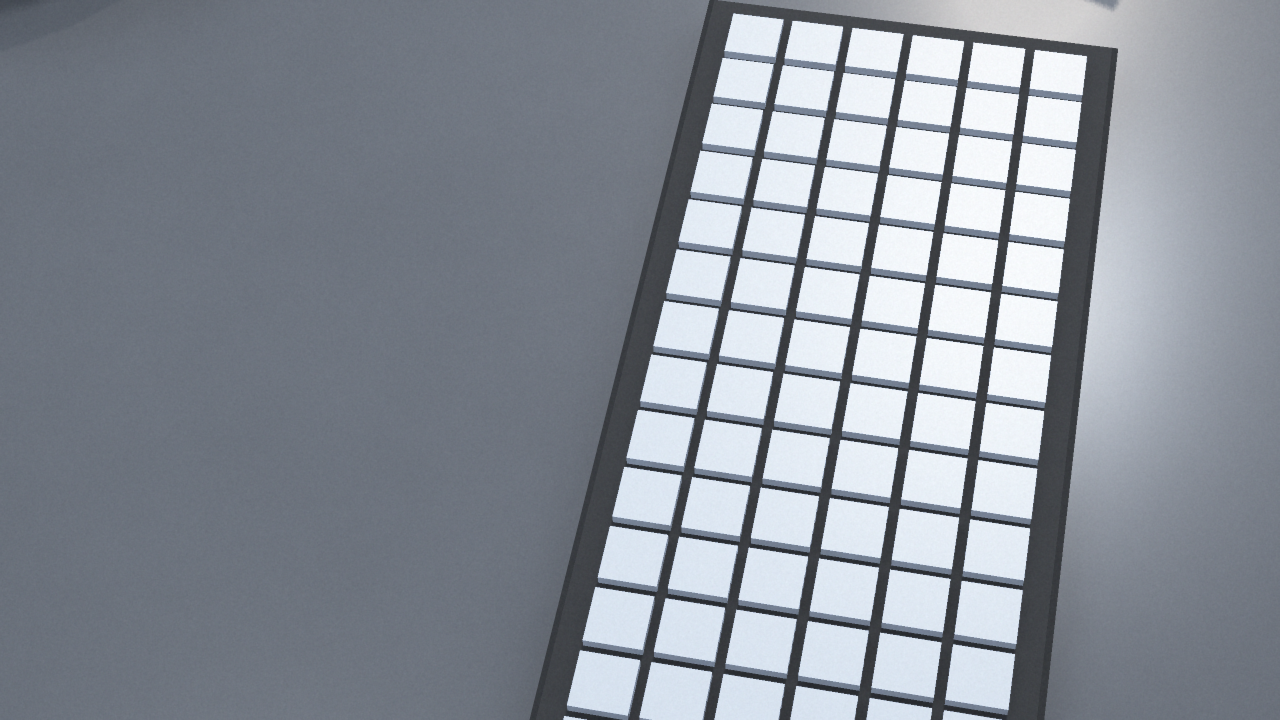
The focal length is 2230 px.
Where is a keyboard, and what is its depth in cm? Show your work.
Position in the image: (845, 383)
Opposite edges: (620, 359), (1077, 410)
Size in the image = √((1077 − 620)² + (410 − 359)²) = 460 px
Physical size ≈ 12.9 cm
Depth = focal length × physical size / size in the image = 2230 × 12.9 / 460 = 62.5 cm
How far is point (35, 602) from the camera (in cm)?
61.6
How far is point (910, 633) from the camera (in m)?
0.585
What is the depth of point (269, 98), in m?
0.717
